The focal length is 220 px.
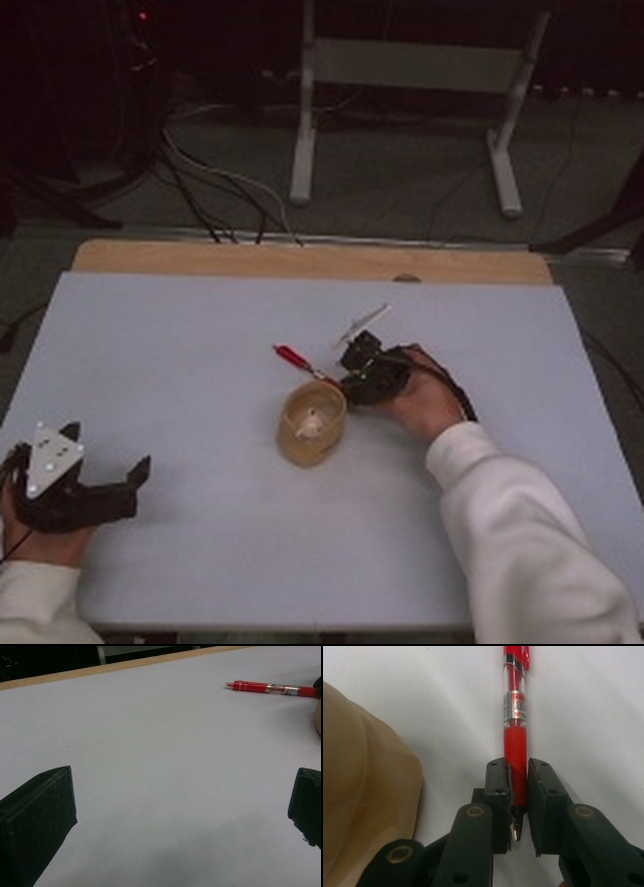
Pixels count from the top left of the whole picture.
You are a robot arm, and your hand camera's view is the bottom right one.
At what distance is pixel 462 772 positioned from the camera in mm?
117

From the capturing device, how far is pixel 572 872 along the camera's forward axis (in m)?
0.064

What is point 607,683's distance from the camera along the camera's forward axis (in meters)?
0.125

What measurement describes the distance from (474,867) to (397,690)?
11.5cm

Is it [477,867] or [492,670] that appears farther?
[492,670]

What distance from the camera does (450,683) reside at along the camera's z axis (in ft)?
0.424

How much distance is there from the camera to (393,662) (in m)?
0.134

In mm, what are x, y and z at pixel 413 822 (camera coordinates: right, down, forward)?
(-33, 27, 106)

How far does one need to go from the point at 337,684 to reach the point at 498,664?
0.096 metres

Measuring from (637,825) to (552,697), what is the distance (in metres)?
0.082

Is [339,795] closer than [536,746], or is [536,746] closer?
[339,795]

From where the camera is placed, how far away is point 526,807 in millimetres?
90

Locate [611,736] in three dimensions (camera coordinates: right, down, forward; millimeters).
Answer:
(72, -17, 118)

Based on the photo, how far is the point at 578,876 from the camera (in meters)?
0.062

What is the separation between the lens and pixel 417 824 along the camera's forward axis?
0.112 metres

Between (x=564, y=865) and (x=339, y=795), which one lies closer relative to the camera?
(x=339, y=795)

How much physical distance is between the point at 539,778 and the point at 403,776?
0.052 m

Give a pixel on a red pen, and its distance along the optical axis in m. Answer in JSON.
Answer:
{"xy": [515, 710], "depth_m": 0.094}
